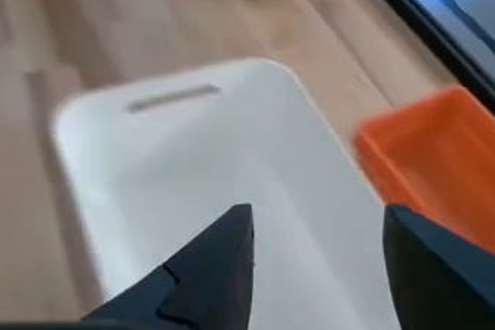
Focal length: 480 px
- What left-right shift would put the TCP in line with the white basket at (199, 141)?
- 7 centimetres left
- Would the gripper have to move left or right to meet the orange basket at (449, 165)?
- Right
- The white basket at (199, 141) — how far ahead of the fingertips along the approach axis?
- 26 centimetres
